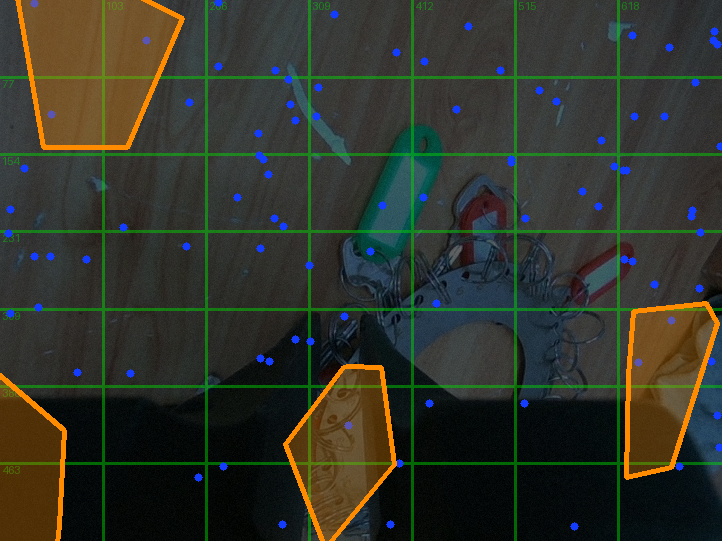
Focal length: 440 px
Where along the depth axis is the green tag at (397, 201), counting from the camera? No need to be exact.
0.15 m
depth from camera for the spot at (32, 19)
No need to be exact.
0.09 m
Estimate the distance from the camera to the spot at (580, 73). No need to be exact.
0.18 m
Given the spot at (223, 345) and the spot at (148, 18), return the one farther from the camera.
the spot at (223, 345)
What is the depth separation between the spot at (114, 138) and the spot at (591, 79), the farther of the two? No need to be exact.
0.07 m
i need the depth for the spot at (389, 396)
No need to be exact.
0.08 m
